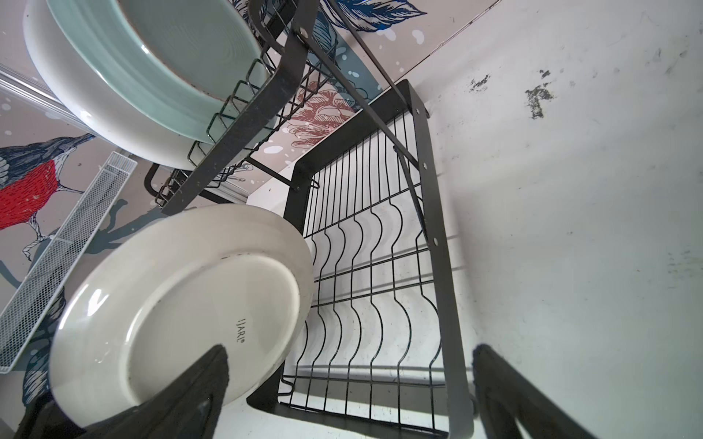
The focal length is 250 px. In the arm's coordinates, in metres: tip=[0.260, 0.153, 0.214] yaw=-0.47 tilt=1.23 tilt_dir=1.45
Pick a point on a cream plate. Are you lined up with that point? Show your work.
Cream plate: pixel (182, 304)
Spot straight below the gripper: (508, 382)
Error right in the picture ~ -0.138 m
Error up in the picture ~ 0.043 m
Picture right, in the arm's axes = (cos(yaw), sin(yaw)) = (cos(-0.47), sin(-0.47)) = (0.892, -0.453)
Picture up, in the arm's axes = (-sin(yaw), cos(yaw)) = (0.453, 0.892)
Move = error right * picture right + error up * picture up = -0.138 * (0.892, -0.453) + 0.043 * (0.453, 0.892) = (-0.104, 0.101) m
Goal = tip + move = (0.260, 0.153) + (-0.104, 0.101) = (0.156, 0.254) m
Length of the move = sqrt((-0.104)**2 + 0.101**2) = 0.145 m
Lined up (within 0.02 m)? 0.145 >= 0.02, so no
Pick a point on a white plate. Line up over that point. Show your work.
White plate: pixel (95, 95)
Spot straight below the gripper: (508, 382)
Error right in the picture ~ -0.151 m
Error up in the picture ~ 0.180 m
Picture right, in the arm's axes = (cos(yaw), sin(yaw)) = (cos(-0.47), sin(-0.47)) = (0.892, -0.453)
Picture up, in the arm's axes = (-sin(yaw), cos(yaw)) = (0.453, 0.892)
Move = error right * picture right + error up * picture up = -0.151 * (0.892, -0.453) + 0.180 * (0.453, 0.892) = (-0.053, 0.229) m
Goal = tip + move = (0.260, 0.153) + (-0.053, 0.229) = (0.207, 0.382) m
Length of the move = sqrt((-0.053)**2 + 0.229**2) = 0.235 m
Lined up before the move (within 0.02 m)? 0.235 >= 0.02, so no
